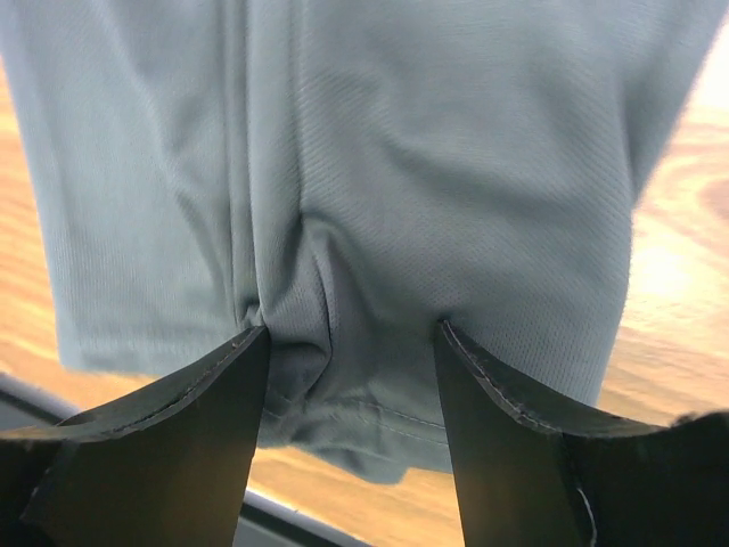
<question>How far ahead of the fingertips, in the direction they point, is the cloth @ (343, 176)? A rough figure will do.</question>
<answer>Approximately 1in.</answer>
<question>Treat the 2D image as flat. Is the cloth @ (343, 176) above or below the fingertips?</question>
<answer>Above.</answer>
